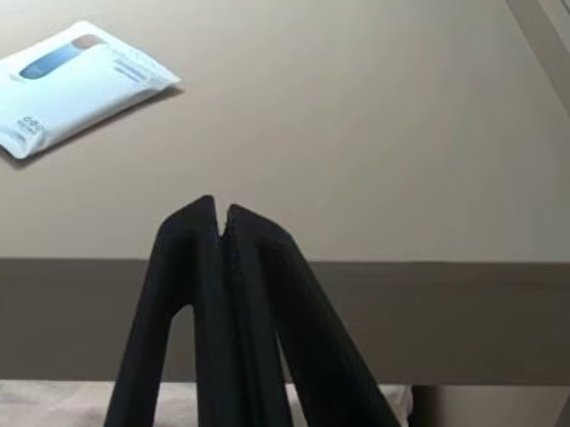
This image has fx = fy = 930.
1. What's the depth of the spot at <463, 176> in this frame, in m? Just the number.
0.526
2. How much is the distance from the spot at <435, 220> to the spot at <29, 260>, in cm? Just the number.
20.7
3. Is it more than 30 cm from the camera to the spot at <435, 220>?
Yes
